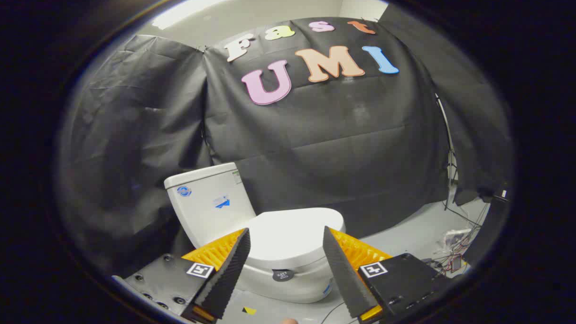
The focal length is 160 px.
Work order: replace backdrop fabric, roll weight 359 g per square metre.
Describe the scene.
A fisheye view shows a gripper with two dark fingers in front of a white toilet with its lid closed. Black fabric hangs behind it, with colourful letters reading "Fast UMI". Some cables and clutter lie on the floor at the right.
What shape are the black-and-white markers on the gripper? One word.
Square
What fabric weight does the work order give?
359 g per square metre
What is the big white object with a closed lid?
A toilet
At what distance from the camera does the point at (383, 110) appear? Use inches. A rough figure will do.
27 inches
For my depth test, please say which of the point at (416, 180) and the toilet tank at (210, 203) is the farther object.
the point at (416, 180)
